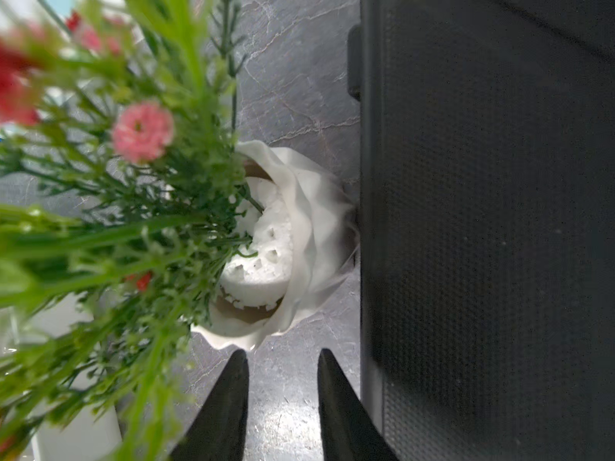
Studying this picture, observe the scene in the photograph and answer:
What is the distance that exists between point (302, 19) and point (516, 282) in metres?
0.186

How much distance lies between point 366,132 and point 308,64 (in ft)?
0.344

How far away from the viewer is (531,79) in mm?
79

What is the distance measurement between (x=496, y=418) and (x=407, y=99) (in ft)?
0.320

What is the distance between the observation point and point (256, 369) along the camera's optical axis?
19.3 cm

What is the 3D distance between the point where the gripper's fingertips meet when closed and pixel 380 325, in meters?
0.038

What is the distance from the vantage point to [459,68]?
0.085 meters

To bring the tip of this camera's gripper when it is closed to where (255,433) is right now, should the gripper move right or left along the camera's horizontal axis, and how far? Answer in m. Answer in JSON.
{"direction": "left", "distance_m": 0.032}

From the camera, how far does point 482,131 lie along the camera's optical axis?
84 mm

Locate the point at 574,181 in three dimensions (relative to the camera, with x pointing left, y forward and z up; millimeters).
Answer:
(-72, 77, 13)

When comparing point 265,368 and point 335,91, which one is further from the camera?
point 265,368

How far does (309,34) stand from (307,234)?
0.454 ft

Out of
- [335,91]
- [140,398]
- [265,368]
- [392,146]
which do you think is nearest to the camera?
[140,398]

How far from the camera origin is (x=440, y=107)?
0.087 m

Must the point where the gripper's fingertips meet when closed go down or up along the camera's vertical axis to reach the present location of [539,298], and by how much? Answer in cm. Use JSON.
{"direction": "up", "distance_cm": 3.1}

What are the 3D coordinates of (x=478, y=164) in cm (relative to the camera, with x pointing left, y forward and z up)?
(-5.2, 8.4, 1.9)

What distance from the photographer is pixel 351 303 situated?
16.6 centimetres

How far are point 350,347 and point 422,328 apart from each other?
8.5cm

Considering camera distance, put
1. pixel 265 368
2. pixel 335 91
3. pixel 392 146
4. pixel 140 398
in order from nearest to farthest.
pixel 140 398
pixel 392 146
pixel 335 91
pixel 265 368

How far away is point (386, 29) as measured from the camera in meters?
0.092

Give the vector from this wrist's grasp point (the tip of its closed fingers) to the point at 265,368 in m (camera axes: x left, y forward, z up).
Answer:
(0.024, 0.094, -0.046)

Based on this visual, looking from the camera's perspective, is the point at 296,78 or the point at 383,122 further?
the point at 296,78

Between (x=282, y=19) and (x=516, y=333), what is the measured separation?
209 mm

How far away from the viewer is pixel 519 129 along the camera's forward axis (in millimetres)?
81

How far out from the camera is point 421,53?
8.9 centimetres

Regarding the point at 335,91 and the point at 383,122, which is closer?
the point at 383,122

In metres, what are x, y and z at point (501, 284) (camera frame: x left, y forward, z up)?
(-0.057, 0.083, -0.015)
